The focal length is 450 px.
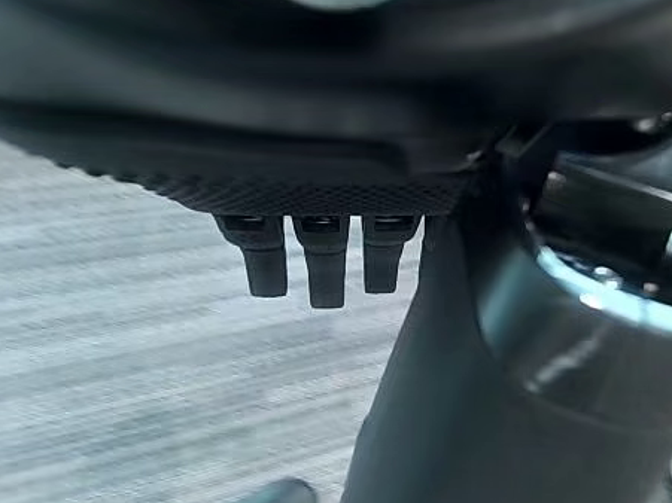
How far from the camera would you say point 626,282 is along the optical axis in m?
0.06

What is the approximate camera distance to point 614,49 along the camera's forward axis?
0.158ft

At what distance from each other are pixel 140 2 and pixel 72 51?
0.034 ft

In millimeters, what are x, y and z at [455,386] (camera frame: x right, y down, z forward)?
(18, 21, 67)

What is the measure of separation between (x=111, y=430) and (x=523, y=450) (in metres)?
0.59

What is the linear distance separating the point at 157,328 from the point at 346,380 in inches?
9.80

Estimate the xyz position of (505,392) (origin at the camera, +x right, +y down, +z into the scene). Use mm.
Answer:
(24, 20, 61)

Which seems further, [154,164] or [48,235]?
[48,235]

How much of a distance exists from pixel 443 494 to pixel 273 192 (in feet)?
0.20

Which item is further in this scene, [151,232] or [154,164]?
[151,232]

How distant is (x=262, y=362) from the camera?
587mm

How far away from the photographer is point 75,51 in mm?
52

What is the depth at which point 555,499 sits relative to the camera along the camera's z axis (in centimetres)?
6.4

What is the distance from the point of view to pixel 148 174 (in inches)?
2.77

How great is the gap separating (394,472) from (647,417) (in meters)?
0.04

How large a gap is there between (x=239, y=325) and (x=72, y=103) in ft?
1.84

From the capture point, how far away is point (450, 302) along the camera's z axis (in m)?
0.07

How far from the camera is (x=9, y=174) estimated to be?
2.053 ft

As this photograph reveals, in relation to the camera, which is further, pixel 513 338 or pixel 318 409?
pixel 318 409

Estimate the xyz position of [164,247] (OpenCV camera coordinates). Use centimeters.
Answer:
(-22.4, -0.4, 61.8)

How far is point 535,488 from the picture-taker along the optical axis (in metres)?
0.07
